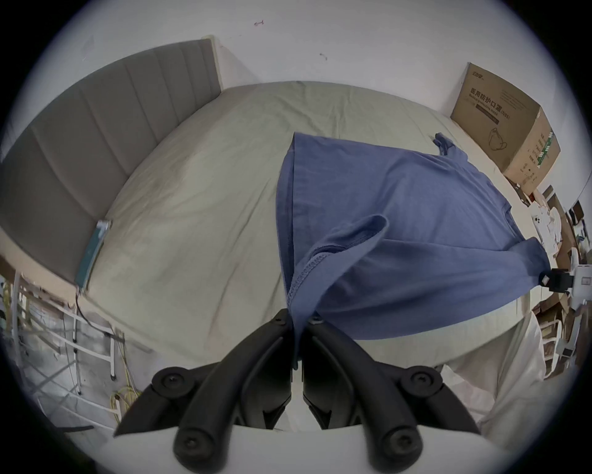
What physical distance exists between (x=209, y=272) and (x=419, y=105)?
128.0cm

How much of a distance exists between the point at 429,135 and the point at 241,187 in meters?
0.62

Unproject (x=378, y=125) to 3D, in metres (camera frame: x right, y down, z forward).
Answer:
(0.237, -0.322, 0.402)

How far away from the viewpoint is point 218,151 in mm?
326

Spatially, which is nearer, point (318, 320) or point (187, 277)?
point (318, 320)

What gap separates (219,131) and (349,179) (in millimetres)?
362

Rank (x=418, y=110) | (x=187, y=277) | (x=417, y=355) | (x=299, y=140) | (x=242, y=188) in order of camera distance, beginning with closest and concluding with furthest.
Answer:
(x=417, y=355) → (x=187, y=277) → (x=242, y=188) → (x=299, y=140) → (x=418, y=110)

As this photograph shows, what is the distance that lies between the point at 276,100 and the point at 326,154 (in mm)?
415

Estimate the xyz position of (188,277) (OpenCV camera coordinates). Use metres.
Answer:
(-0.132, 0.049, 0.187)

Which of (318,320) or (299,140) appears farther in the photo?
(299,140)

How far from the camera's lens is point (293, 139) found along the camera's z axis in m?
0.33

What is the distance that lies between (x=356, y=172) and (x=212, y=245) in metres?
0.24

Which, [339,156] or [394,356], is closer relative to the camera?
[394,356]

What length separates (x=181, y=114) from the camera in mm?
468

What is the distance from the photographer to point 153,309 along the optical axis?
16.3cm

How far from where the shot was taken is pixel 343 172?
0.26 m

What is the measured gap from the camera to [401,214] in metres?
0.21

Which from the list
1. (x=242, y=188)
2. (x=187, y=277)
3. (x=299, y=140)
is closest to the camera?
(x=187, y=277)

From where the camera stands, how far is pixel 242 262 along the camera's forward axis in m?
0.20

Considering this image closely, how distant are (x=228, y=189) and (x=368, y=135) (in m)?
0.35

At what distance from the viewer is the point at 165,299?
0.17 meters

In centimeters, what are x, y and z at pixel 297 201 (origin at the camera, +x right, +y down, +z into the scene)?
(0.2, -5.2, 24.2)

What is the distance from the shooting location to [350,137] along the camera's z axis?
348 millimetres
